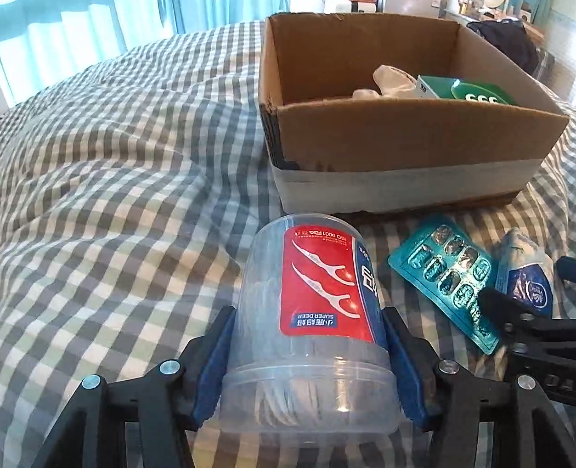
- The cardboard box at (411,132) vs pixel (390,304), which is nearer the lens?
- It looks like the cardboard box at (411,132) is nearer.
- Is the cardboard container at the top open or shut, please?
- It is open.
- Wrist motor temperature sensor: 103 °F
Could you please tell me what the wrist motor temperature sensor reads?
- 103 °F
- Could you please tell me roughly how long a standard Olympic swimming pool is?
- An Olympic swimming pool is 50 metres long.
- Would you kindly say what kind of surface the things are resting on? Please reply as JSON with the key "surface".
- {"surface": "patterned fabric"}
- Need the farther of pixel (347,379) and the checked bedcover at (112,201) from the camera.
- The checked bedcover at (112,201) sits farther back.
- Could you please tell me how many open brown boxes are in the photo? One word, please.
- One
